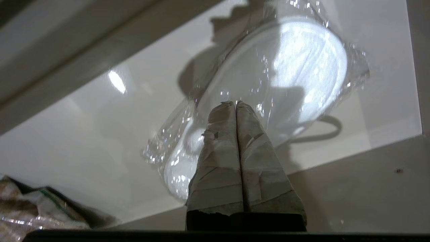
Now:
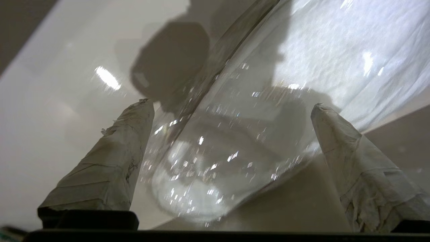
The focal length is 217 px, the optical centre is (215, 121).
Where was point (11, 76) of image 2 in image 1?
[128, 72]
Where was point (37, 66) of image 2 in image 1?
[147, 68]
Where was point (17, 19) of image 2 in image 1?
[151, 41]
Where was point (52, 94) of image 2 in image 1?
[147, 88]
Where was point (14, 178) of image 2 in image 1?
[86, 143]
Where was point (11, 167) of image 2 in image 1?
[89, 134]
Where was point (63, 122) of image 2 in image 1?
[144, 108]
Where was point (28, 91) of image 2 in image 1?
[133, 83]
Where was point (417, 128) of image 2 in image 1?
[381, 155]
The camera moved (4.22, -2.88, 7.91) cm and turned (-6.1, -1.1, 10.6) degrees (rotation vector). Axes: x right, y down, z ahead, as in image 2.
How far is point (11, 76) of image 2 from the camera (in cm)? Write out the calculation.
Match in image 1: (128, 72)
Lens distortion: small
Without the rotation = (128, 72) rotated by (6.1, 1.1, -10.6) degrees = (121, 65)
Shift in x = 121 - 11 = 110 px
Pixels from centre = 121 - 215 = -94 px
Depth = (focal length · move right - pixels from centre · move ahead) / shift = (217 · 4.22 - (-94) · 7.91) / 110 = (915.74 - (-743.54)) / 110 = 1659.28 / 110 = 15.1 cm
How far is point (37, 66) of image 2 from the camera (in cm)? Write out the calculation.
Match in image 1: (147, 68)
Lens distortion: small
Without the rotation = (147, 68) rotated by (6.1, 1.1, -10.6) degrees = (139, 57)
Shift in x = 139 - 37 = 102 px
Pixels from centre = 139 - 215 = -76 px
Depth = (focal length · move right - pixels from centre · move ahead) / shift = (217 · 4.22 - (-76) · 7.91) / 102 = (915.74 - (-601.16)) / 102 = 1516.9 / 102 = 14.9 cm
